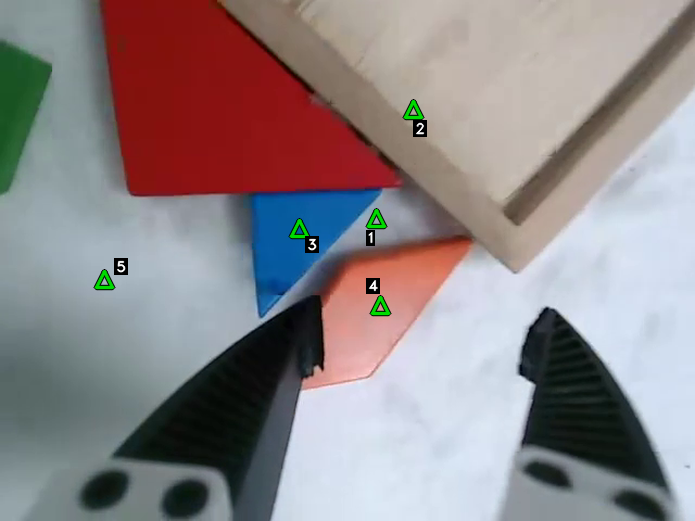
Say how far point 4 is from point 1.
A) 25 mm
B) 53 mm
A) 25 mm

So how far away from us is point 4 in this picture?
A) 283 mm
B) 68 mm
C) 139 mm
C) 139 mm

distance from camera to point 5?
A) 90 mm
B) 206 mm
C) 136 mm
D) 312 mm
C) 136 mm

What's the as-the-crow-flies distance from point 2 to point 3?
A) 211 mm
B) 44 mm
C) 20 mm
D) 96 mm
B) 44 mm

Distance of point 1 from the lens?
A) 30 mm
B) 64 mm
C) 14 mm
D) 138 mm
D) 138 mm

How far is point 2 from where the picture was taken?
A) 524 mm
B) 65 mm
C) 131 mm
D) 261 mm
C) 131 mm

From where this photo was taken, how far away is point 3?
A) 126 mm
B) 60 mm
A) 126 mm

